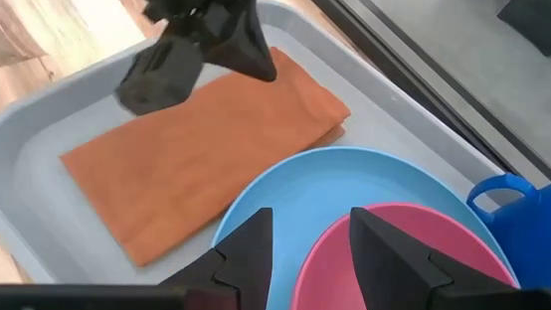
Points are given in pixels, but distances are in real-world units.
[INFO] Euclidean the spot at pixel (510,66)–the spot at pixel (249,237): 256.5 centimeters
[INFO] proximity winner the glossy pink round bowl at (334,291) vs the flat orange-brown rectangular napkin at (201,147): the glossy pink round bowl
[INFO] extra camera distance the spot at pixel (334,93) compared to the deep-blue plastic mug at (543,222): 12.7 centimeters
